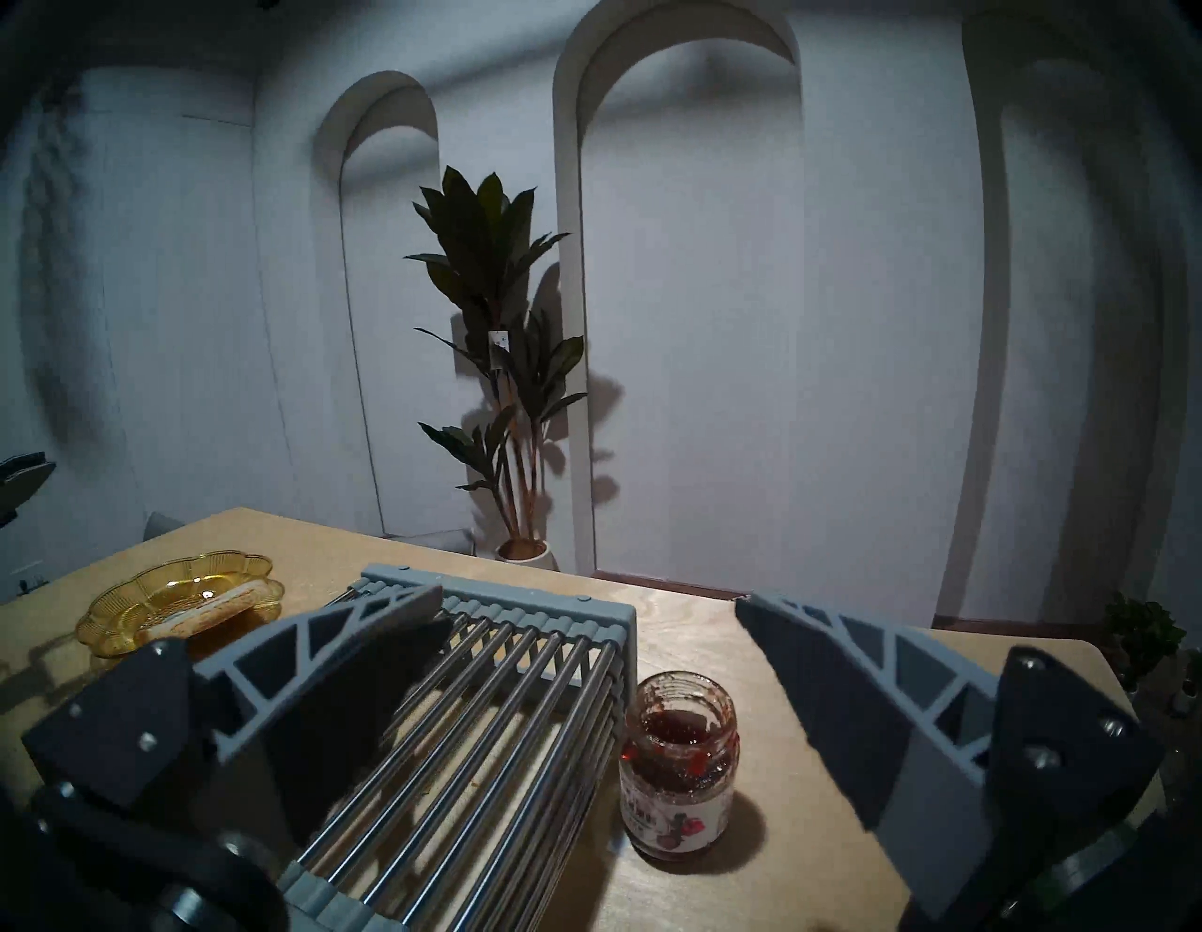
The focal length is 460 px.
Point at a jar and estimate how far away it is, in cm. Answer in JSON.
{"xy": [678, 765], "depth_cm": 17.9}
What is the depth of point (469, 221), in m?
1.290
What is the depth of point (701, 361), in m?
1.616
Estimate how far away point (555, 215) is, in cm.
148.9
